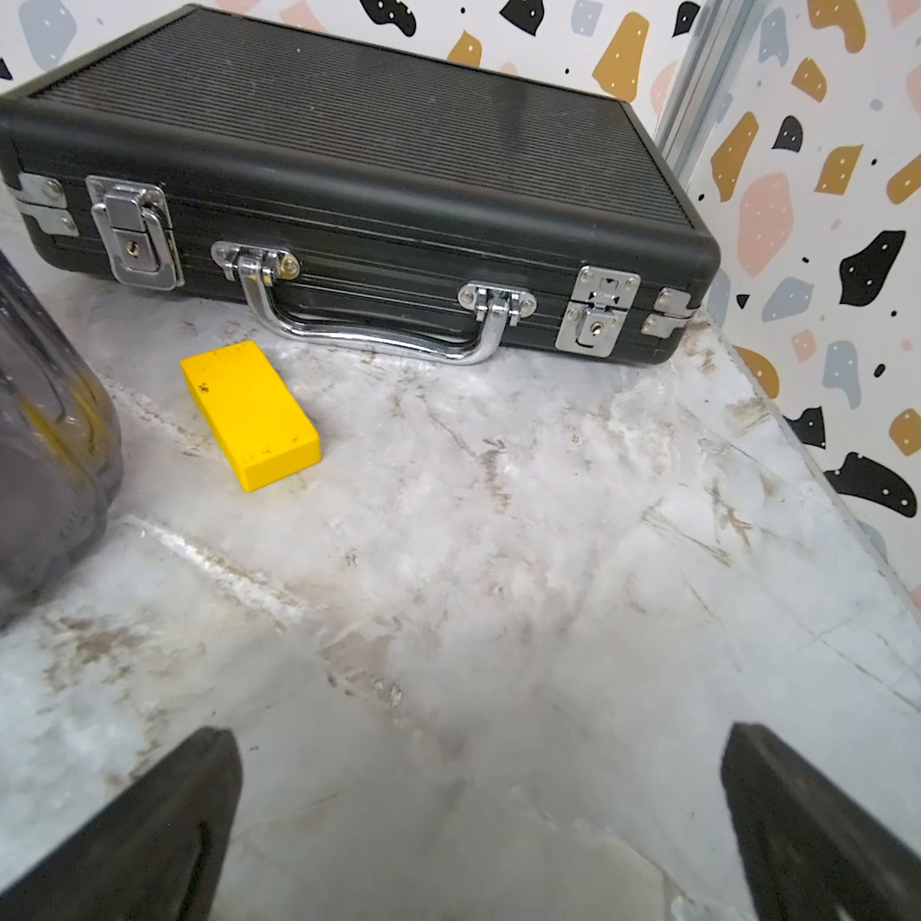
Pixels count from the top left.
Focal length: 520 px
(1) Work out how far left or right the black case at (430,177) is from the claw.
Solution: Something like 24 millimetres to the left.
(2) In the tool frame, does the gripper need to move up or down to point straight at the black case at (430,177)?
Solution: For pointing at the black case at (430,177), the required vertical shift in the end effector's frame is up.
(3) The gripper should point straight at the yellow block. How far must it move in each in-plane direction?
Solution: Shift 80 millimetres to the left and 11 millimetres up.
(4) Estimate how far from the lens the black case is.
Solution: Close to 212 millimetres.
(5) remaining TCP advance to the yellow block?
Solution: Close to 108 millimetres.
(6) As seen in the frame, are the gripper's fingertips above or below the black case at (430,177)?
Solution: The gripper's fingertips appear below the black case at (430,177) in the frame.
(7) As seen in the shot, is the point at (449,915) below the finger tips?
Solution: Yes.
